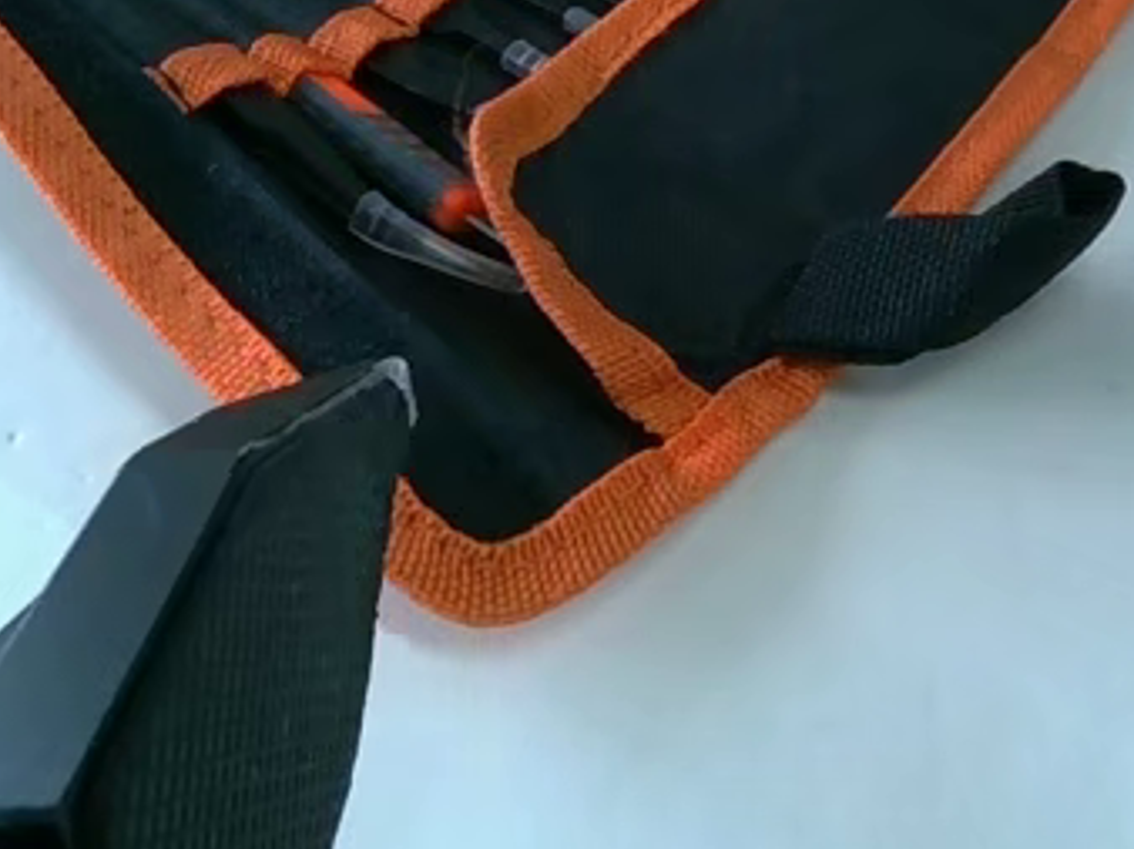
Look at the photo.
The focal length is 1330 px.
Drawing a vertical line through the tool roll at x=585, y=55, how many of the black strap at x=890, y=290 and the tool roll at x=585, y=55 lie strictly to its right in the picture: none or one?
one
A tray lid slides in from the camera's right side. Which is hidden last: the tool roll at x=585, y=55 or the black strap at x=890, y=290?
the tool roll
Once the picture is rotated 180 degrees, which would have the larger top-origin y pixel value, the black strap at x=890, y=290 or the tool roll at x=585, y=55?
the tool roll
